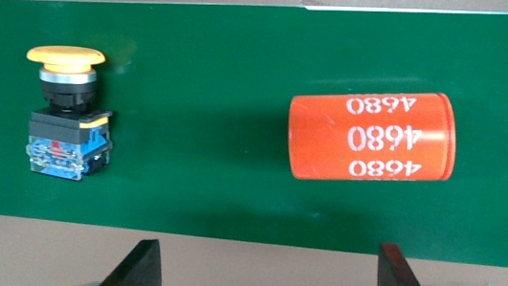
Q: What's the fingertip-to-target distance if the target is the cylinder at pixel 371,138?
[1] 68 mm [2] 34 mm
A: [1]
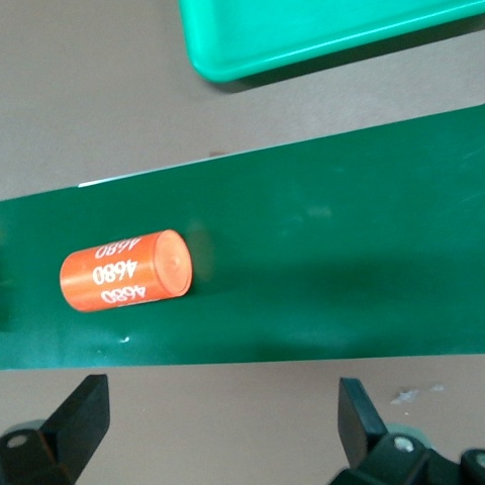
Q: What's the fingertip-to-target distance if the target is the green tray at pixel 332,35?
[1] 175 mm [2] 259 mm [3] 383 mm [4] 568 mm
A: [2]
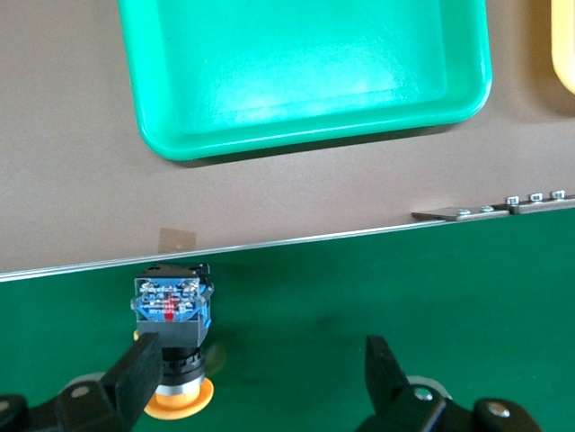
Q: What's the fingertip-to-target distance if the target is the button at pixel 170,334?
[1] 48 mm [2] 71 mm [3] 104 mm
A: [1]
